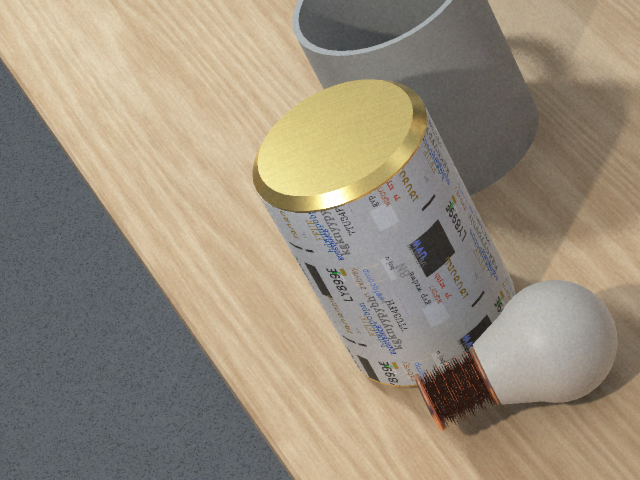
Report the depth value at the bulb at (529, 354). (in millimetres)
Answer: 960
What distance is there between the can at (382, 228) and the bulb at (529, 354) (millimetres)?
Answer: 74
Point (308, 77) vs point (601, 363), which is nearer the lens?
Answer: point (601, 363)
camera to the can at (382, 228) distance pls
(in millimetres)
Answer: 969
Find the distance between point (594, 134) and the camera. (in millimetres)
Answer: 1100
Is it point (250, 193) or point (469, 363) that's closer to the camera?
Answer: point (469, 363)
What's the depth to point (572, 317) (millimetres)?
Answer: 959
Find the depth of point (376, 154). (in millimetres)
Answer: 966
